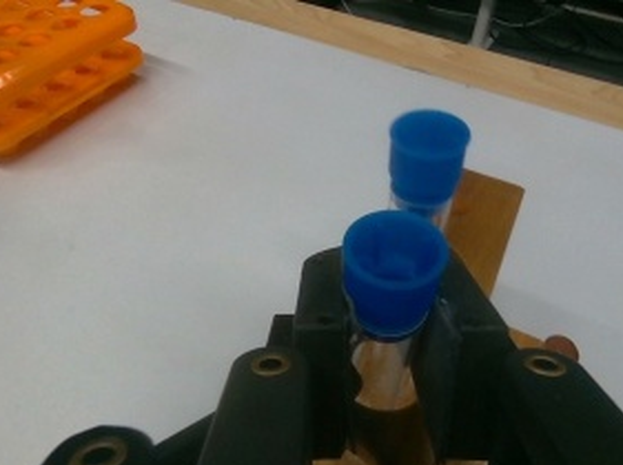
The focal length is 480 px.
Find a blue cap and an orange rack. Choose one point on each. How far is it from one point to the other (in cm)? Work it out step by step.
Blue cap: at (429, 131), depth ≈ 7.6 cm
Orange rack: at (47, 52), depth ≈ 26.3 cm
Difference across the image ≈ 19.7 cm
Depth difference = 26.3 - 7.6 = 18.7 cm
Straight-line distance = sqrt(difference across the image^2 + depth difference^2) = sqrt(19.7^2 + 18.7^2) = 27.2 cm
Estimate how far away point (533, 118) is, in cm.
31.7
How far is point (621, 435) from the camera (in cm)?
5.6
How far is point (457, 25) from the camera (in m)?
1.75
